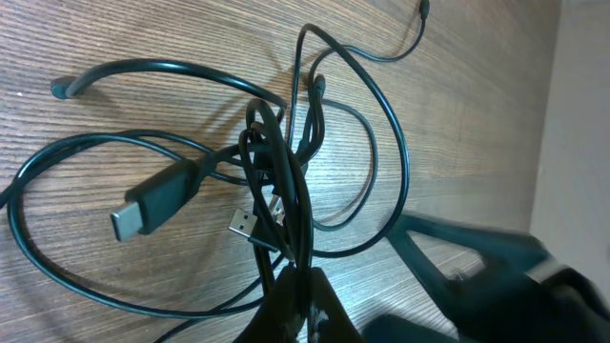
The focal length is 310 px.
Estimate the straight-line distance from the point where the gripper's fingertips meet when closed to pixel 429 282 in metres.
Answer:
0.107

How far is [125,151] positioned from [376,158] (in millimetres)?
206

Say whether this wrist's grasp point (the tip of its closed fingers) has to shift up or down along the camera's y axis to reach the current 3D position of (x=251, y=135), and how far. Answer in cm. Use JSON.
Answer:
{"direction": "up", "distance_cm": 5.2}

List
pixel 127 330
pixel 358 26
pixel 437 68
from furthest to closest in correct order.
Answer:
pixel 437 68 > pixel 358 26 > pixel 127 330

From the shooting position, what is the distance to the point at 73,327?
146 millimetres

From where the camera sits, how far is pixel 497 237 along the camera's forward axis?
0.505ft

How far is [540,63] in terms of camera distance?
61.7 centimetres

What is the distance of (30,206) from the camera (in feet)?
0.426

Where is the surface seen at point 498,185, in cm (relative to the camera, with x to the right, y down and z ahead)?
(33.3, 2.2, 53.1)

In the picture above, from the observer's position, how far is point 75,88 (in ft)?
0.429

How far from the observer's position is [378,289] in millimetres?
320

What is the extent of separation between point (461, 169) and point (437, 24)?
0.636ft

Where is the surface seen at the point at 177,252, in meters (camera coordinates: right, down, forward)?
(-0.073, 0.046, 0.175)

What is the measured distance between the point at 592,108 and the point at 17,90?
896mm

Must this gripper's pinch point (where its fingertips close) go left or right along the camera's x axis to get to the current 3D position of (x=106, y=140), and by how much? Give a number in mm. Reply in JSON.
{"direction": "left", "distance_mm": 92}

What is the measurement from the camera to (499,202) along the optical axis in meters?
0.551

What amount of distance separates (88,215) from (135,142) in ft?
0.133

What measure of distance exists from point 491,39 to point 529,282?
40.0cm

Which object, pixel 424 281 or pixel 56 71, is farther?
pixel 424 281

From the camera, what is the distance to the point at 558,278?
0.156 m

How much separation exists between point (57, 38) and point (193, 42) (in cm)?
5.9

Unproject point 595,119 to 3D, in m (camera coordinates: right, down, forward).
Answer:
(0.608, -0.111, 0.642)

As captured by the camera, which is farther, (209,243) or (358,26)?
(358,26)

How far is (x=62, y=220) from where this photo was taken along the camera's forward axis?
0.453ft

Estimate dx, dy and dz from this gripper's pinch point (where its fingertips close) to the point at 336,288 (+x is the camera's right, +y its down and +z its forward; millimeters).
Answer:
(29, 69, 179)

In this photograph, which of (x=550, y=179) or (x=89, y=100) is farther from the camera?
(x=550, y=179)

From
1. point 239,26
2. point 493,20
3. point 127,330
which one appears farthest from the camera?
point 493,20
